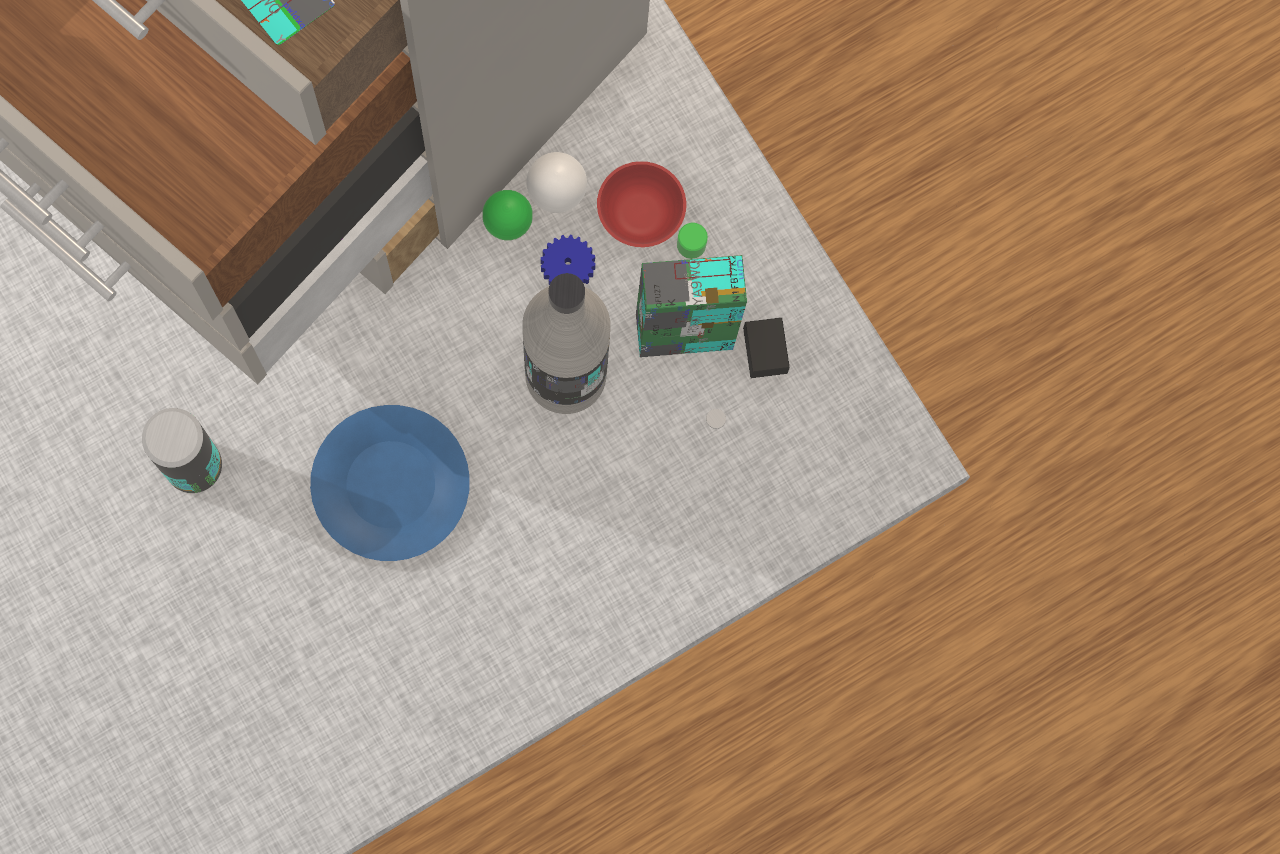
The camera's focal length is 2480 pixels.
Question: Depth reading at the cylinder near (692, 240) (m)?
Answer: 2.32 m.

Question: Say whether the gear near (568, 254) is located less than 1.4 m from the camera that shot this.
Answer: No.

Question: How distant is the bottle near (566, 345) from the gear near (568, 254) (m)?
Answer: 0.24 m.

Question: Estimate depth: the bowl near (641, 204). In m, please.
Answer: 2.35 m.

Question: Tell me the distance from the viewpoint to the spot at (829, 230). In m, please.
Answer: 3.20 m.

